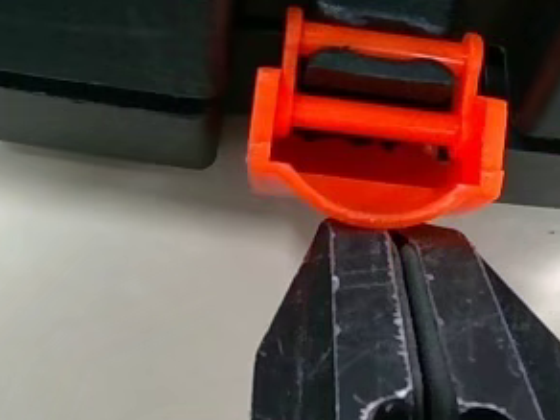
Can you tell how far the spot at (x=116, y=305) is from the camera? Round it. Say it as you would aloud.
eleven centimetres
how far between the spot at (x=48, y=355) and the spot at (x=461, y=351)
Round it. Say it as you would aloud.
seven centimetres
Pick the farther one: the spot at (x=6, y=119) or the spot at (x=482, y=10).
the spot at (x=6, y=119)
